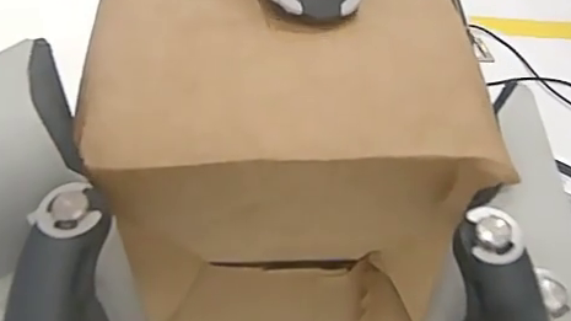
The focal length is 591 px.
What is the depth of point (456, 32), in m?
0.118
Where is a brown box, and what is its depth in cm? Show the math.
Position in the image: (282, 93)
Edge pixels: (77, 146), (505, 146)
Apparent size = 505 - 77 = 428 px
Actual size ~ 7.2 cm
Depth = focal length * actual size / apparent size = 591 * 7.2 / 428 = 9.9 cm
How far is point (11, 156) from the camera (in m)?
0.091
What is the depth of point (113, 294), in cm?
8.7
